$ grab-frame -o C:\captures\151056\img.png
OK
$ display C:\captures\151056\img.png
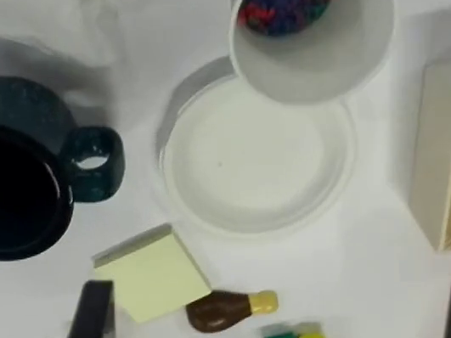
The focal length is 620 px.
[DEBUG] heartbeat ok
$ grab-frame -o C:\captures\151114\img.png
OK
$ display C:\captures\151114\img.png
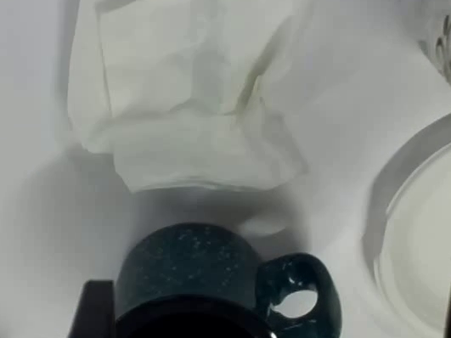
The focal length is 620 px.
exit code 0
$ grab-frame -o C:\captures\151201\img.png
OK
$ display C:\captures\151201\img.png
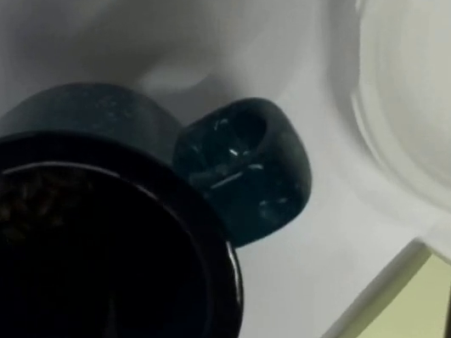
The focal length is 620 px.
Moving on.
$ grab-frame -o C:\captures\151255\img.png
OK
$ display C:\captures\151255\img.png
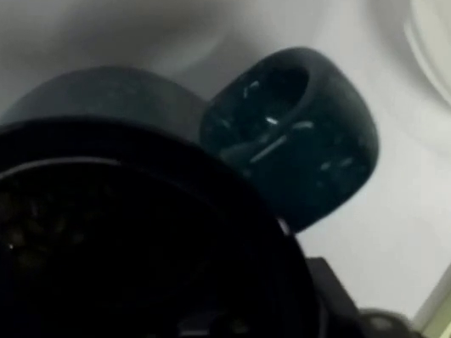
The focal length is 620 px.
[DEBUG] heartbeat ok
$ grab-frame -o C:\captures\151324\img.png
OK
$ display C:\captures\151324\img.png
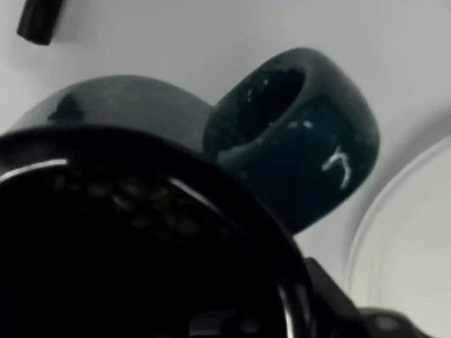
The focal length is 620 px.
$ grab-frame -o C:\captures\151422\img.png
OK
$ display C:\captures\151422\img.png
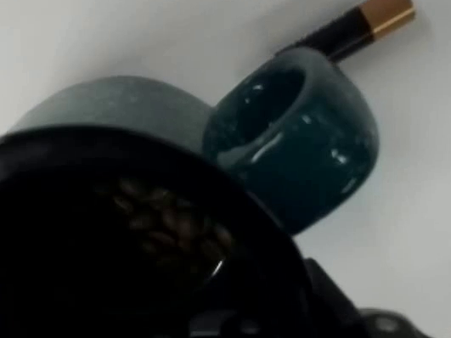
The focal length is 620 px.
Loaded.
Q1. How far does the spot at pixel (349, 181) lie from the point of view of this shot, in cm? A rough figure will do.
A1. roughly 16 cm

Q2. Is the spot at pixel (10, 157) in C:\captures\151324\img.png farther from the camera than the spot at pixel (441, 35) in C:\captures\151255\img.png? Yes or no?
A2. no

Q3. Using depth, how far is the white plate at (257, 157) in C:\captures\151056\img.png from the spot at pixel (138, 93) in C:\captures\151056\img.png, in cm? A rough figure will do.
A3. roughly 11 cm

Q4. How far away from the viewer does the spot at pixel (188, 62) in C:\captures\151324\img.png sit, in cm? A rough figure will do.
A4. roughly 26 cm

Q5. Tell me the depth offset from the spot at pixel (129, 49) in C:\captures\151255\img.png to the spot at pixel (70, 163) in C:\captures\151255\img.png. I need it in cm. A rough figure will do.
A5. roughly -8 cm

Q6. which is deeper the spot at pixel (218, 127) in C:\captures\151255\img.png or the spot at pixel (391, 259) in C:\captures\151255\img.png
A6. the spot at pixel (391, 259) in C:\captures\151255\img.png

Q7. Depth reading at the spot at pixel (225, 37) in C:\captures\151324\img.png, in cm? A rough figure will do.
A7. roughly 26 cm

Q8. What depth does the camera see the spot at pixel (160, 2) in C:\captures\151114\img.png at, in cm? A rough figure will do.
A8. roughly 32 cm

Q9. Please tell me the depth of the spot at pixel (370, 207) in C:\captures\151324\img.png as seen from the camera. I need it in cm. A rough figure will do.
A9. roughly 28 cm

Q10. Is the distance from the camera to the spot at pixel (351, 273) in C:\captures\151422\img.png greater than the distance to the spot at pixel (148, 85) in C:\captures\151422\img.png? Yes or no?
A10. yes

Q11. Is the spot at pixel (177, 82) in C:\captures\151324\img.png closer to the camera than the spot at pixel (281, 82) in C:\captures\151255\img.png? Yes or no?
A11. no

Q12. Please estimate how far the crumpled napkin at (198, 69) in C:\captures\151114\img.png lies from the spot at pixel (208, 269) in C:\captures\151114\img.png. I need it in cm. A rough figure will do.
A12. roughly 11 cm

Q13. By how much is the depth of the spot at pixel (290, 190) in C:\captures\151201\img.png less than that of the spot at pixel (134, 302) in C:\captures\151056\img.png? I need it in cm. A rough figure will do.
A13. 37 cm

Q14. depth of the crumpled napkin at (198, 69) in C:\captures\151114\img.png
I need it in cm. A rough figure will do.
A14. roughly 34 cm

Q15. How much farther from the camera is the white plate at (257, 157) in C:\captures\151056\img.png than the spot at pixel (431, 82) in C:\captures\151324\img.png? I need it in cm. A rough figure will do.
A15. 23 cm

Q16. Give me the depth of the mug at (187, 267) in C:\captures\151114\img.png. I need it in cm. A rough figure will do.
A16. roughly 31 cm

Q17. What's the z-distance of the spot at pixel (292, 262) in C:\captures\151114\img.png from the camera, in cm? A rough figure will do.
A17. roughly 36 cm

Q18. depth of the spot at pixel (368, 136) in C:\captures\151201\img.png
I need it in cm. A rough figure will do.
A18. roughly 25 cm

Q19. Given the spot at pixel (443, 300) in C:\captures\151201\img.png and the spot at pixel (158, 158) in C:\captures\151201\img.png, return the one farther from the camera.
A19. the spot at pixel (443, 300) in C:\captures\151201\img.png

